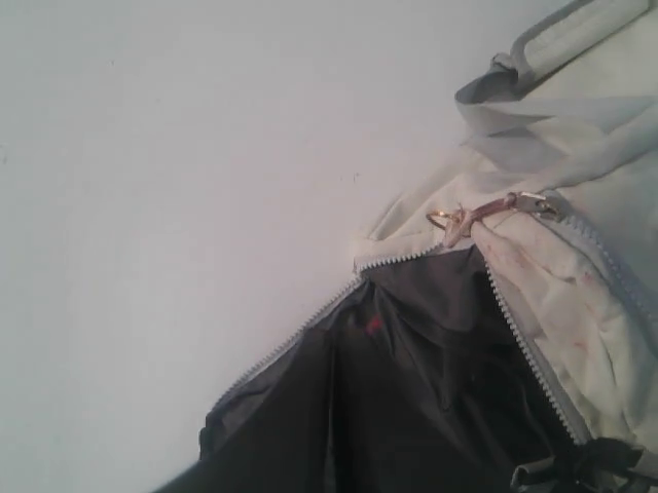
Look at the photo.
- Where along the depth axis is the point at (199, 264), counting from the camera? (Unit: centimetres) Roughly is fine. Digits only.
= 41
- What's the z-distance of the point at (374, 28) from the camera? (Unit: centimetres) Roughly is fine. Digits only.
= 45
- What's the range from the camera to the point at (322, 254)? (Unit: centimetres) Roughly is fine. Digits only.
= 40
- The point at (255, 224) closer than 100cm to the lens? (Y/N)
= Y
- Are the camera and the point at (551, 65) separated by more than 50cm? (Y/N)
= N
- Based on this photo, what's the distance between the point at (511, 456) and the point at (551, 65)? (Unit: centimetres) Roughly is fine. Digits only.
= 26
